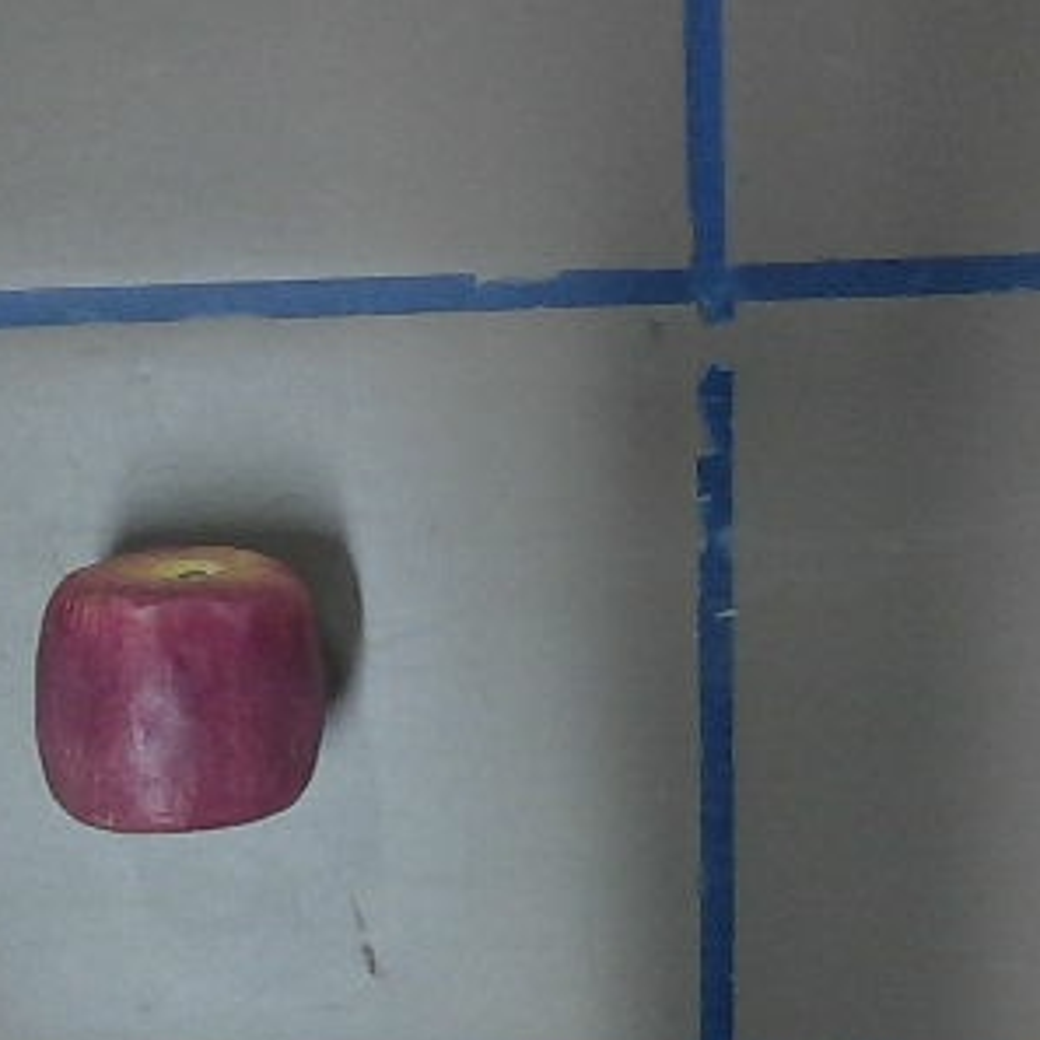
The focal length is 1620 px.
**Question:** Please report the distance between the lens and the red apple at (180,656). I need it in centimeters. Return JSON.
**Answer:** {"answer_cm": 39.3}

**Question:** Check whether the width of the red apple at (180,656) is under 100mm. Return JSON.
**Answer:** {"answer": true}

